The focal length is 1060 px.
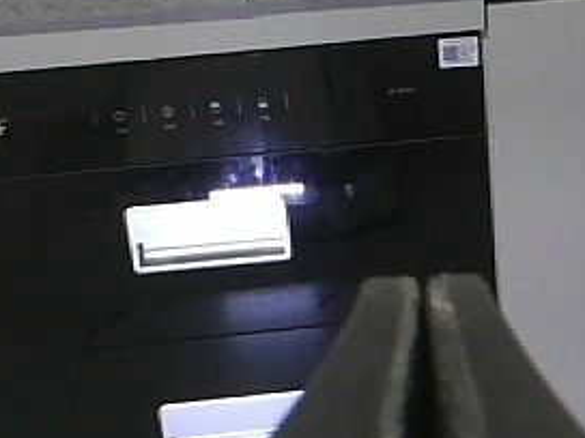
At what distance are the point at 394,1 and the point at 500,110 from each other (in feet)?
0.52

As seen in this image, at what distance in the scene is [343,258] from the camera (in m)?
1.16

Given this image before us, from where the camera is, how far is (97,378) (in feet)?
4.06

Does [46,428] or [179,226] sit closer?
[179,226]

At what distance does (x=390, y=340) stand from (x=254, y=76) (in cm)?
98.3

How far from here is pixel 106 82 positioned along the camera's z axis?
42.64 inches

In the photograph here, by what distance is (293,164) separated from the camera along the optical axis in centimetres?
111.1

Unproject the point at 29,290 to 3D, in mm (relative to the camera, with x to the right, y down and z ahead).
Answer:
(-274, 73, 1193)

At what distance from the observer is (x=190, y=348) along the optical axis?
47.85 inches

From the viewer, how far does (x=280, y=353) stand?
121.2cm

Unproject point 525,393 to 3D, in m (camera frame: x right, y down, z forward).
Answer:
(0.020, 0.015, 0.091)

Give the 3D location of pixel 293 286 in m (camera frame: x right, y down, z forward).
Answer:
(0.002, 0.072, 1.175)

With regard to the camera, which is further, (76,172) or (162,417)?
(162,417)

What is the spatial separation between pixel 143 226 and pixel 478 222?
1.154 ft

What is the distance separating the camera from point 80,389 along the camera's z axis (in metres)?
1.24

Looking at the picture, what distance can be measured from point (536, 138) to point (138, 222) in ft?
1.39

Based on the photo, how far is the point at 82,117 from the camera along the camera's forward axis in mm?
1101

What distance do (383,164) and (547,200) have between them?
178mm

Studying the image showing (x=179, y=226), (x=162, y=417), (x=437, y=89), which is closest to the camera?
(x=437, y=89)

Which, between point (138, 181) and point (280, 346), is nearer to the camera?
point (138, 181)

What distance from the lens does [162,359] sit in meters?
1.22

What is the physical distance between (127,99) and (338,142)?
0.21 m

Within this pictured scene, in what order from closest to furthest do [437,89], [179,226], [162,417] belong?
1. [437,89]
2. [179,226]
3. [162,417]
